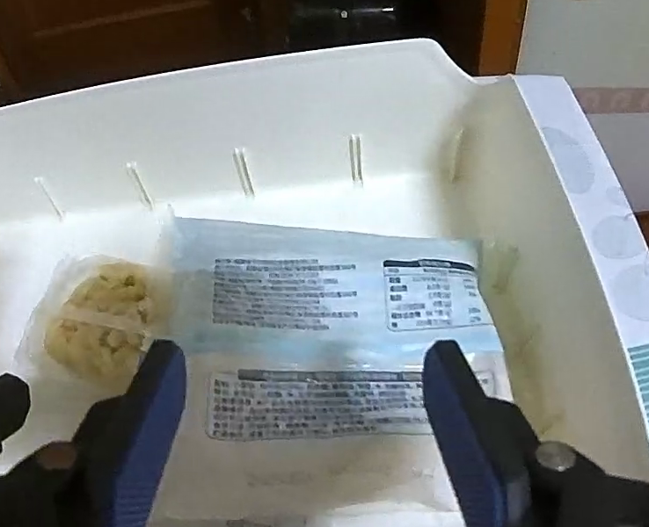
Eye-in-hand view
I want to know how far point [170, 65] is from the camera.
around 140.3 centimetres
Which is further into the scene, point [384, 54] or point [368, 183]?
point [368, 183]
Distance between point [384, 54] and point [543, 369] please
around 14.9 centimetres
